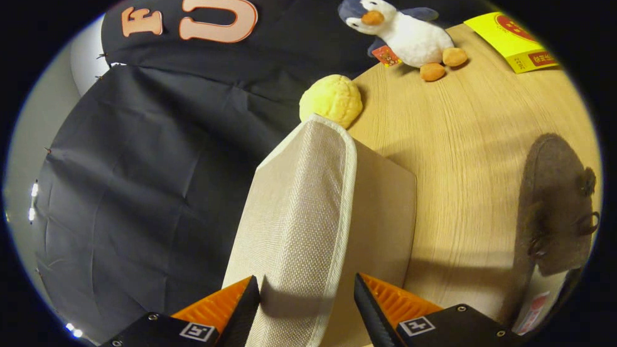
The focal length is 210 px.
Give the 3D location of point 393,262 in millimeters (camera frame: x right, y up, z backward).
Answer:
(96, -112, -196)

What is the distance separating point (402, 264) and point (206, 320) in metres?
0.221

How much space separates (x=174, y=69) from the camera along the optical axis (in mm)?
723

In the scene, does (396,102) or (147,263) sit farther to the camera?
(147,263)

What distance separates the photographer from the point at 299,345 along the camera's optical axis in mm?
95

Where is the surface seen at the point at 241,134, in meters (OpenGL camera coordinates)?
(-0.294, 0.204, -0.873)

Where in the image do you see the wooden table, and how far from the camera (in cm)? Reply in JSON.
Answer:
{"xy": [461, 123], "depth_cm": 22.3}

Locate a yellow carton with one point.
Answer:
(515, 42)

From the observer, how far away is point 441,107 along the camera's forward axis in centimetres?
26.3

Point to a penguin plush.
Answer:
(402,29)

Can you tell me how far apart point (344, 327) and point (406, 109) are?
0.390 m

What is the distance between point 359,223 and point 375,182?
56 millimetres

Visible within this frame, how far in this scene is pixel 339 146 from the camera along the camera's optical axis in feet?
0.614

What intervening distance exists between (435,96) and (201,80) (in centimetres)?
94.5

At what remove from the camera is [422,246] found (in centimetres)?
21.5

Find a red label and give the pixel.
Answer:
(536, 312)

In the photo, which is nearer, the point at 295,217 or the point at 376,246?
the point at 295,217

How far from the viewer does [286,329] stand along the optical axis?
100mm

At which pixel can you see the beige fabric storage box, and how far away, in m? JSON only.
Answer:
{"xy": [380, 224], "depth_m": 0.196}

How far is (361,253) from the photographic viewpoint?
17.2 cm

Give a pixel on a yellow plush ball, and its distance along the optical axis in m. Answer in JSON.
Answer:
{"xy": [331, 100], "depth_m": 0.411}

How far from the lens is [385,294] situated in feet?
0.328

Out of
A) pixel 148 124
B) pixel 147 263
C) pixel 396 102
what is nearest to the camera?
pixel 396 102
